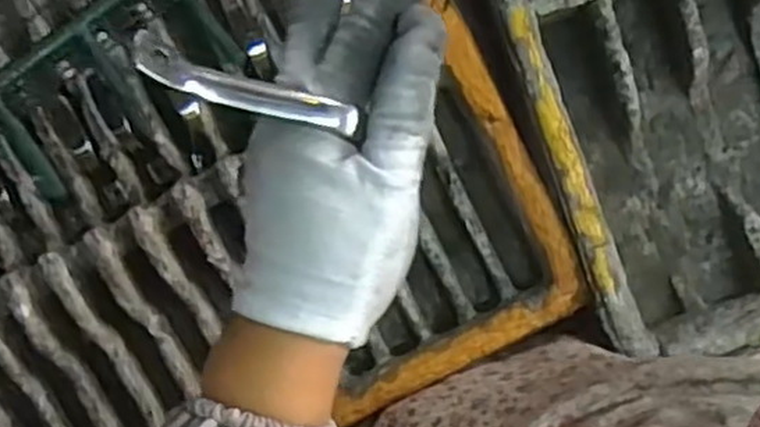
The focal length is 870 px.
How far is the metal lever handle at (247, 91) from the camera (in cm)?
29.5
